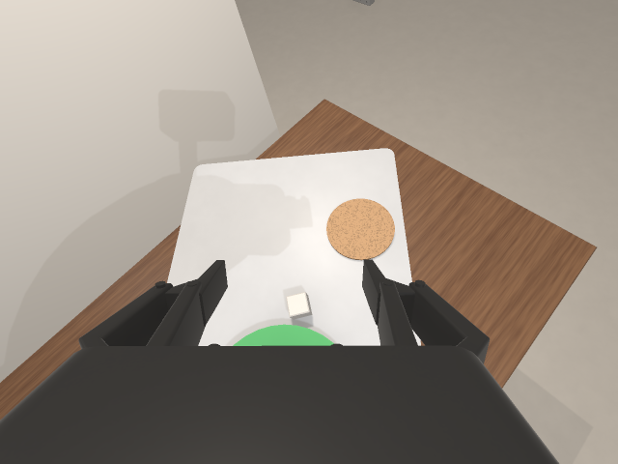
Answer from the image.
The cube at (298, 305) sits 8 inches from the gripper's fingertips.
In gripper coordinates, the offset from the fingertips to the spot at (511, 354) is 10 inches right, 7 inches down and 5 inches forward.
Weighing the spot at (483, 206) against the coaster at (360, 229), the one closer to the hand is the coaster at (360, 229).
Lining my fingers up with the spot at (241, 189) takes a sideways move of 5 inches left.
